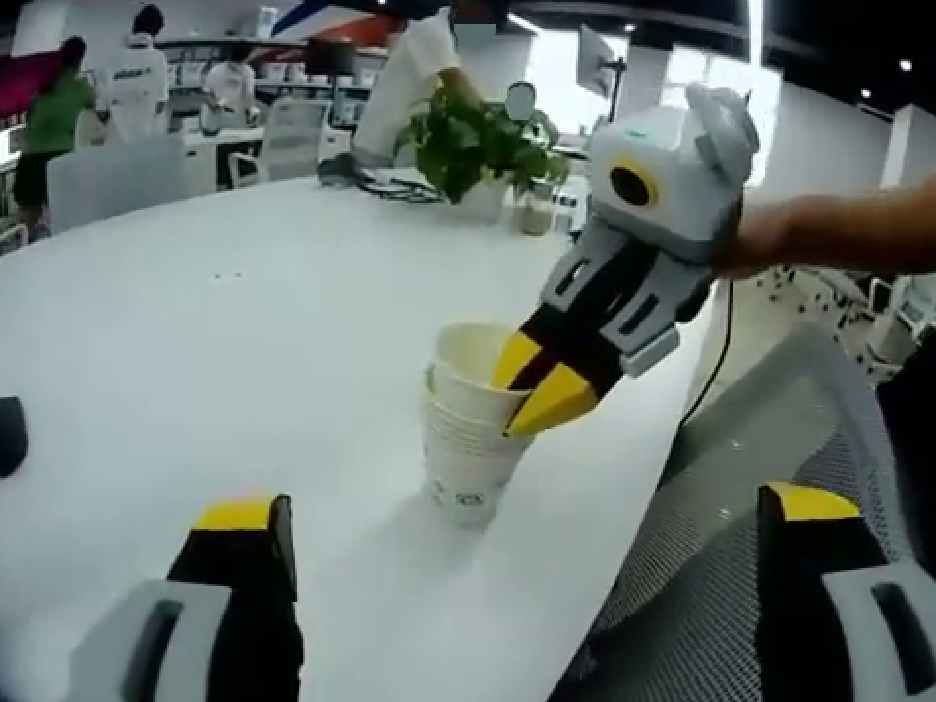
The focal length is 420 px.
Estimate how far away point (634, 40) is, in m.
5.072
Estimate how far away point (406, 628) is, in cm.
18.0
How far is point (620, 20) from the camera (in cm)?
469.9
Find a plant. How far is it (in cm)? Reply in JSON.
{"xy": [463, 140], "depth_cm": 80.2}
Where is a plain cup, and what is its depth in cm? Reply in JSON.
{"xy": [467, 351], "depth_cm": 25.1}
